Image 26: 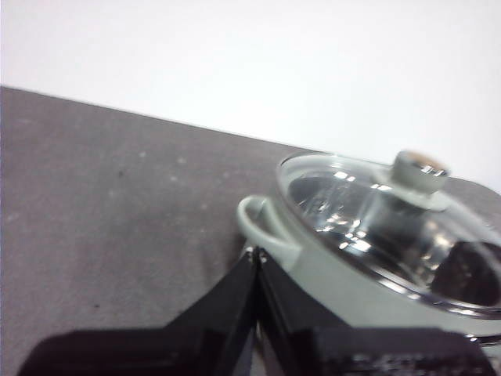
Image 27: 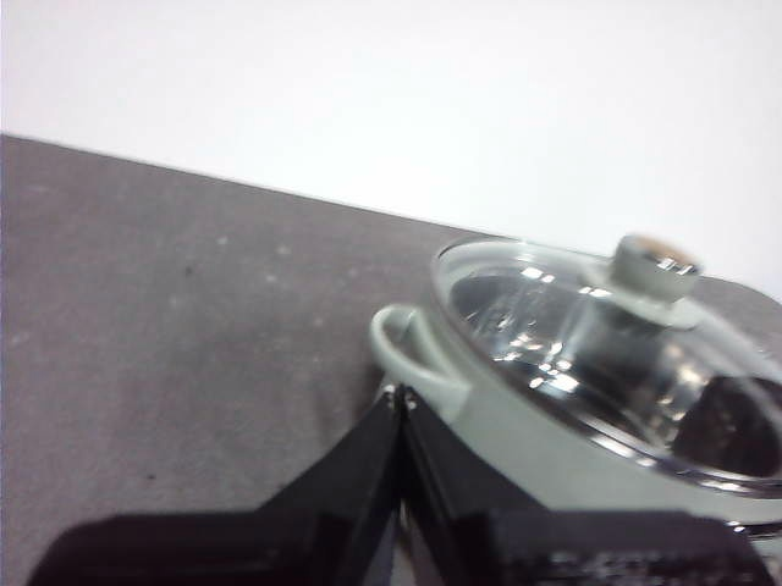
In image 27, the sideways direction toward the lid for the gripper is right.
